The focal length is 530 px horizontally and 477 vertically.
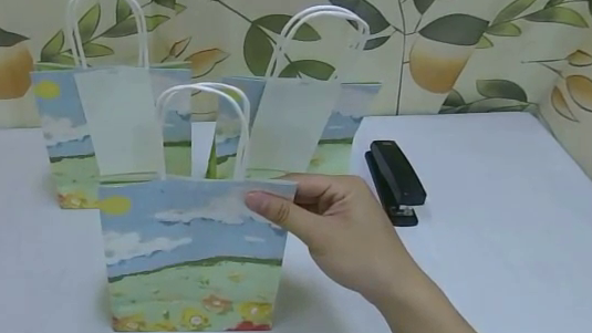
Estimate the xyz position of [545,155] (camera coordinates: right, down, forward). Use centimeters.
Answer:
(31.9, -1.9, 76.7)

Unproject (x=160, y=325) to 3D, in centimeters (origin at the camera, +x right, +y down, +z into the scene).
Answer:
(-12.7, 16.5, 49.5)

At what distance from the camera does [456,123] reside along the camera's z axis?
31.08 inches

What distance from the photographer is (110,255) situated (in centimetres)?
42.3

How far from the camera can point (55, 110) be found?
48.1 centimetres

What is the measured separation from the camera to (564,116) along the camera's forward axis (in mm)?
763

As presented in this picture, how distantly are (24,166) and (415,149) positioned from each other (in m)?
0.505

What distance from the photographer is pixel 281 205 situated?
0.400 m

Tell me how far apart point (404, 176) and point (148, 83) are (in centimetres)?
31.8

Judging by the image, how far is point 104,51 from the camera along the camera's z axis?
58.7 centimetres

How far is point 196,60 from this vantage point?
629 mm

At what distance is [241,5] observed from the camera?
22.79 inches

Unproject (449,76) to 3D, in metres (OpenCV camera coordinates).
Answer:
(0.195, -0.131, 0.728)

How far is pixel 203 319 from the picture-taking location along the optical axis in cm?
50.3
